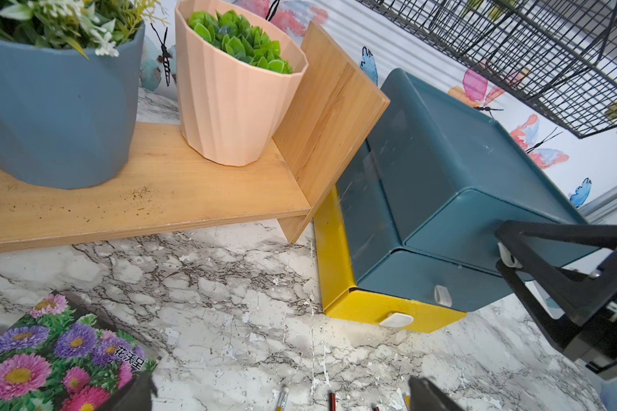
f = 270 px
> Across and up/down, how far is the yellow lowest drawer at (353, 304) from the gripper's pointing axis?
right by 9.0 cm, down by 12.4 cm
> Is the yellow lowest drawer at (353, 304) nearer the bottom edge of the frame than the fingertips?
no
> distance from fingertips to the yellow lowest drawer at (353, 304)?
24.6 cm
